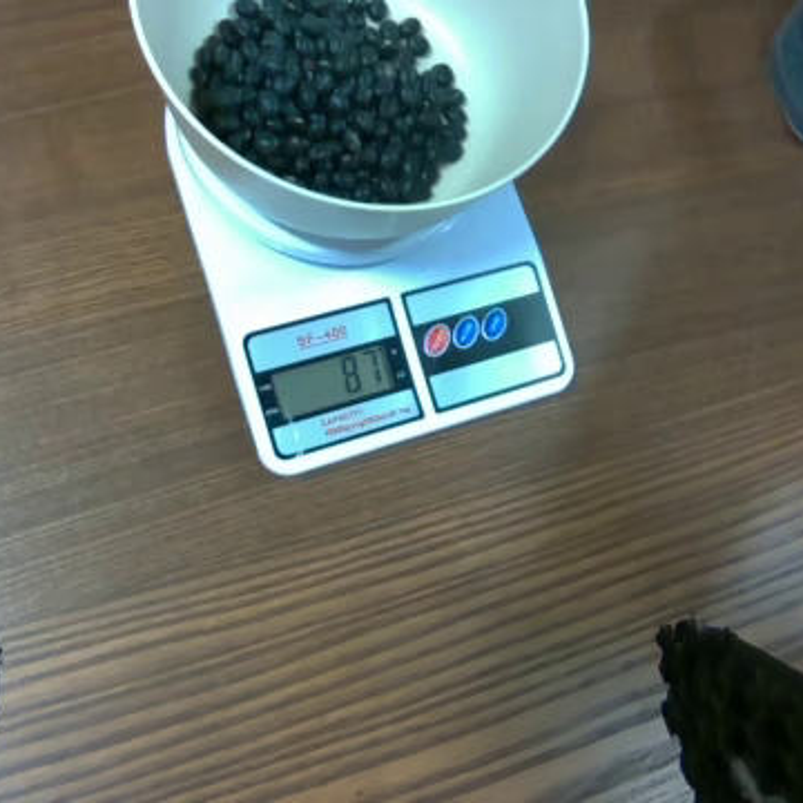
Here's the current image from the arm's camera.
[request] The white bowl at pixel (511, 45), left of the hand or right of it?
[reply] Right
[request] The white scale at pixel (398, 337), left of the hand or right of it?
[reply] Right
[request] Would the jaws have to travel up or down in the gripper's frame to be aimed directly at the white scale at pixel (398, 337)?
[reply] Down
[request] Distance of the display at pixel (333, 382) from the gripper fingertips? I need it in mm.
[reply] 220 millimetres
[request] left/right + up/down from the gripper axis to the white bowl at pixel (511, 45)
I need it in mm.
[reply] 69 millimetres right, then 74 millimetres up
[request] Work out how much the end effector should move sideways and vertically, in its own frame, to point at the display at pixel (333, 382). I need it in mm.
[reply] 6 millimetres left, then 57 millimetres down
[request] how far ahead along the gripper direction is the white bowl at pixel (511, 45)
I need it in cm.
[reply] 26.9 centimetres
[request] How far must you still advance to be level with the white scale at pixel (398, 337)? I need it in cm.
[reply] 22.9 centimetres
